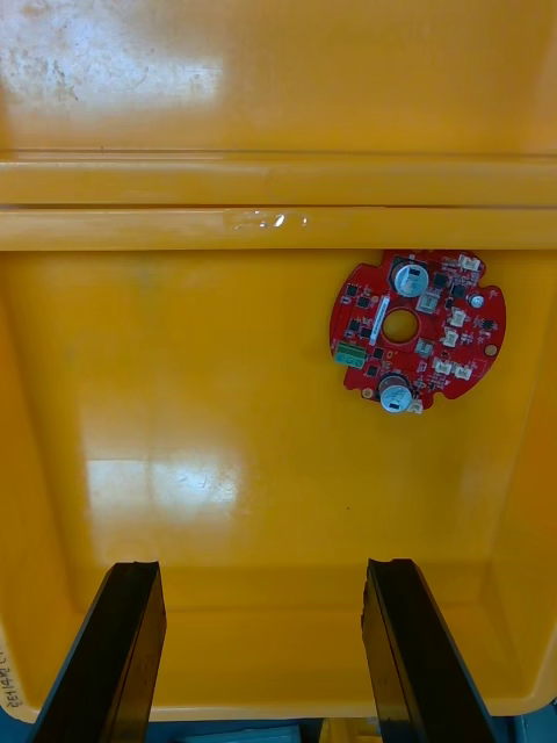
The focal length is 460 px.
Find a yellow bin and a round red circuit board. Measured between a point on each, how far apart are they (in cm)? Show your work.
Yellow bin: pixel (150, 360), depth ~ 25.8 cm
Round red circuit board: pixel (458, 331), depth ~ 24.0 cm
Gap in the image plane ~ 16.8 cm
Depth gap = 25.8 - 24.0 = 1.8 cm
Straight-line distance = sqrt(gap in the image plane**2 + depth gap**2) = sqrt(16.8**2 + 1.8**2) = 16.9 cm
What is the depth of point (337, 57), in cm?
20.4
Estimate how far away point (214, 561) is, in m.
0.317
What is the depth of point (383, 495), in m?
0.296
